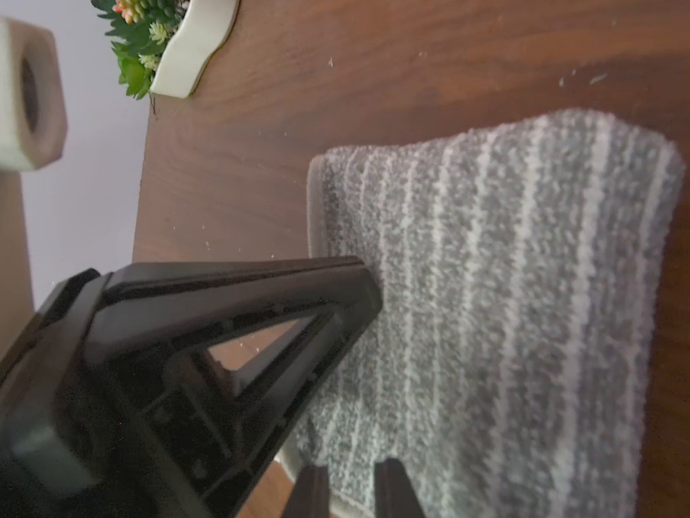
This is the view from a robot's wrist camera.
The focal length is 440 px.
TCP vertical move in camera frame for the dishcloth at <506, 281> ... up
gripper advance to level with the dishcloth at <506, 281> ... 3.0 cm
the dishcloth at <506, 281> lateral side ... right
